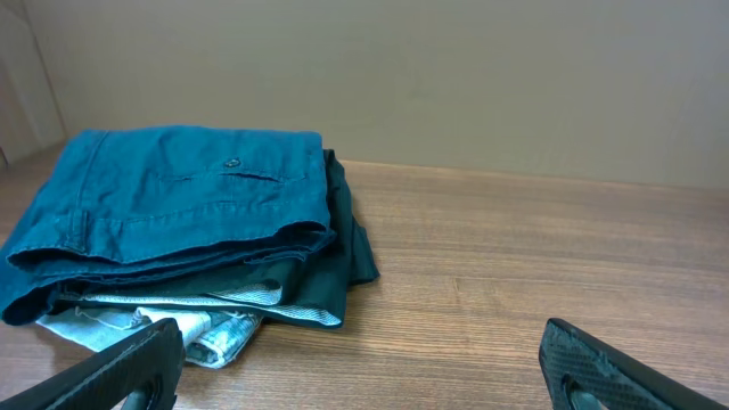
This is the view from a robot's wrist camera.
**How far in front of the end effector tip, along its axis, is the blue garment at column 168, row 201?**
Around 19.7 centimeters forward.

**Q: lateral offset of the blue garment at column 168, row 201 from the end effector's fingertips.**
Just about 15.9 centimeters to the left.

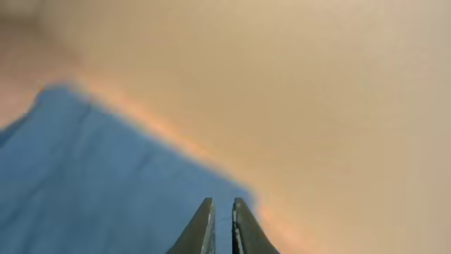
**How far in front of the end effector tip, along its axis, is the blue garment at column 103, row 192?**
Around 5.8 centimeters forward.

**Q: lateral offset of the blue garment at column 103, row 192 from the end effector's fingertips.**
Just about 8.9 centimeters to the left.

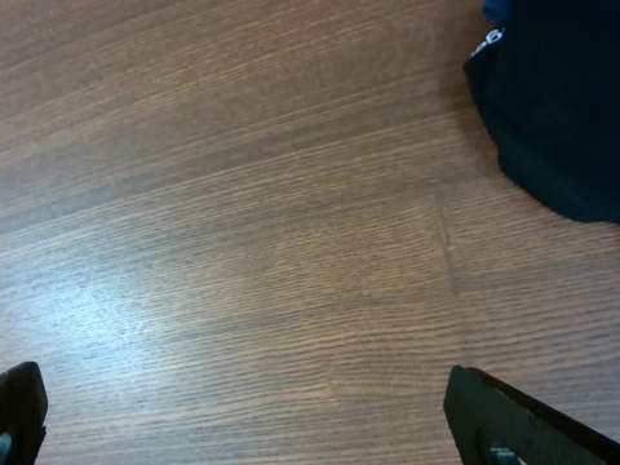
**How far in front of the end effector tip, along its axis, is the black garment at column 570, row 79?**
Around 14.2 centimeters forward.

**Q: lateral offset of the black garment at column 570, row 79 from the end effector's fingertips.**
Just about 15.2 centimeters to the right.

